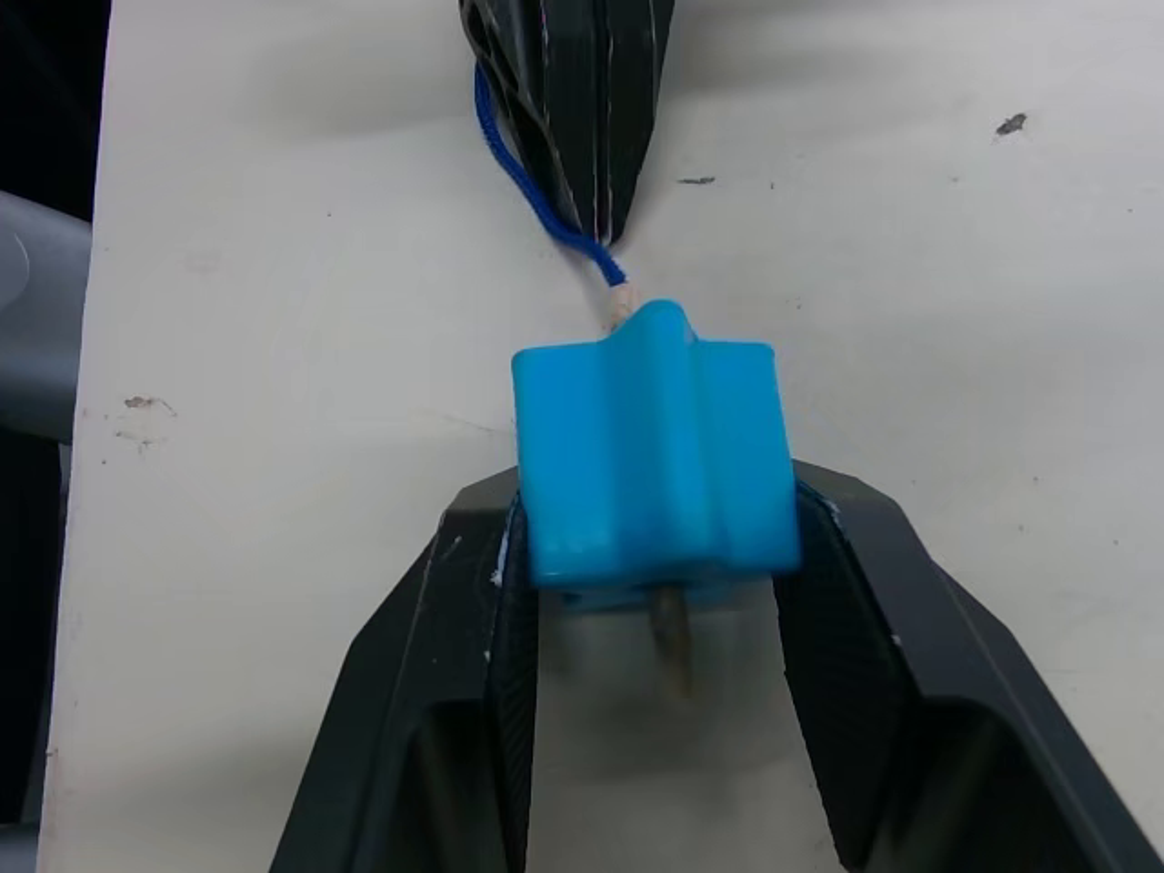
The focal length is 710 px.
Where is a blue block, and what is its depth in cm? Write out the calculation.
Position in the image: (652, 444)
Edges: (634, 315), (670, 580)
Apparent span = √((670 - 634)² + (580 - 315)²) = 267 px
Actual span ≈ 3.0 cm
Depth = focal length · actual span / apparent span = 710 · 3.0 / 267 = 8.0 cm
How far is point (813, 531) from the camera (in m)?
0.075
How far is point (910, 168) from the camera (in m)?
0.131
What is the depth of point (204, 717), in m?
0.094
